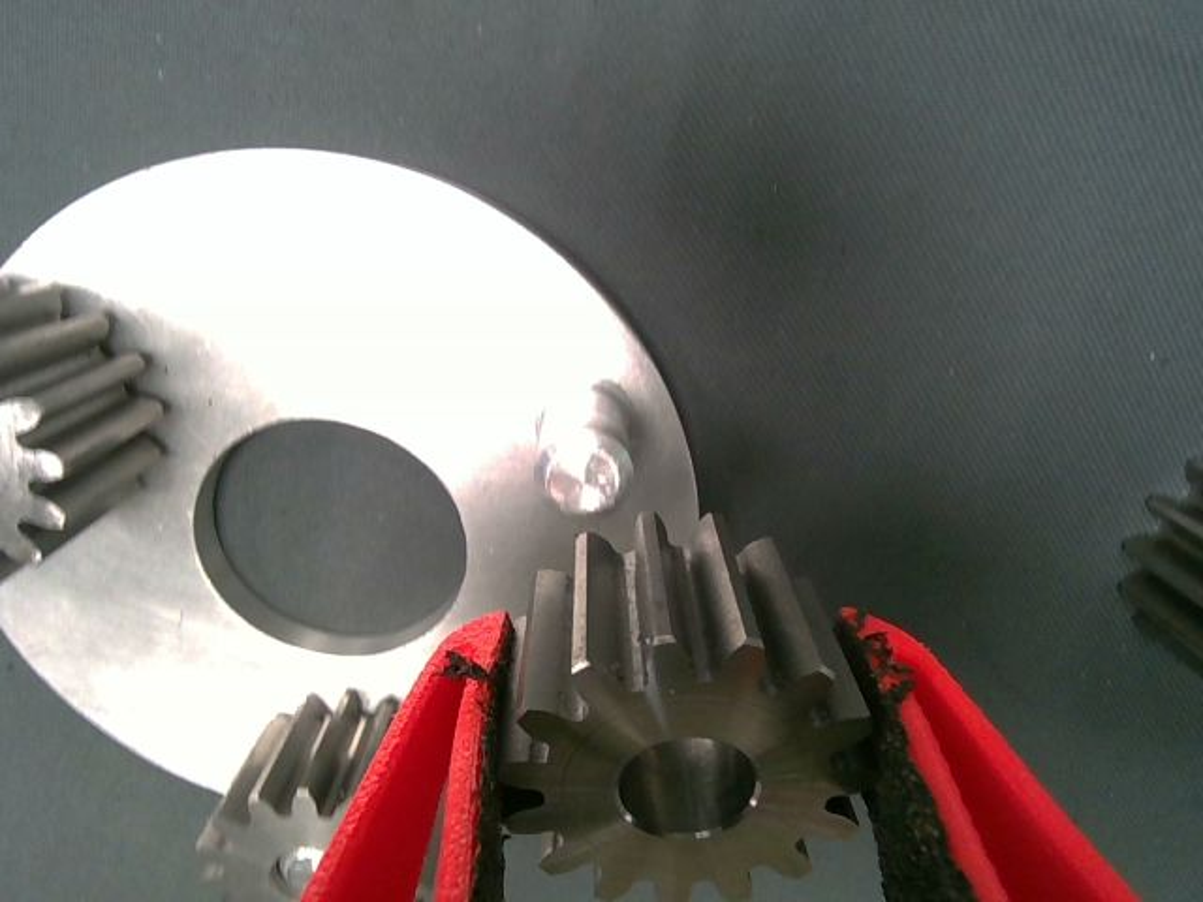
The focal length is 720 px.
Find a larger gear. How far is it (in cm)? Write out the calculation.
Pixel: (690, 709)
Endpoints: (514, 704), (867, 714)
Size in the image = √((867 − 514)² + (714 − 704)²) = 353 px
Actual size ≈ 3.7 cm
Depth = focal length × actual size / size in the image = 720 × 3.7 / 353 = 7.5 cm
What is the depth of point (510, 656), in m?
0.085
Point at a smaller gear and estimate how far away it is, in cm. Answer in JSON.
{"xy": [78, 446], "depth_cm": 10.4}
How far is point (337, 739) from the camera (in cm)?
14.0
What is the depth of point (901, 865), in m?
0.070
